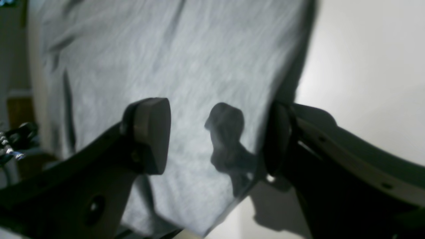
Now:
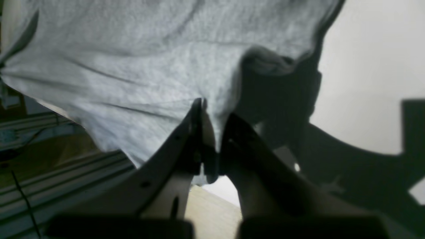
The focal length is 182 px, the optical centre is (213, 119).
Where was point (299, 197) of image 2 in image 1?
on the gripper
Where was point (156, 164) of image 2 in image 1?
on the gripper
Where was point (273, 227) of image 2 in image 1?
on the gripper
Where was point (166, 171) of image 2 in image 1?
on the gripper
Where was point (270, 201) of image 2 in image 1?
on the gripper
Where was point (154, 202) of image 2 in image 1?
on the gripper
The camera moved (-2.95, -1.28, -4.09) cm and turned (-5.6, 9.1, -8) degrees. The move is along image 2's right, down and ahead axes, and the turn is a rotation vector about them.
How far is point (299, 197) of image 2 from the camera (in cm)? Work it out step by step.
Match in image 1: it moves with the camera, so can't triangulate
Depth ≈ 5.4 cm
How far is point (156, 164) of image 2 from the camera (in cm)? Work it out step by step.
Match in image 1: it moves with the camera, so can't triangulate
Depth ≈ 6.7 cm
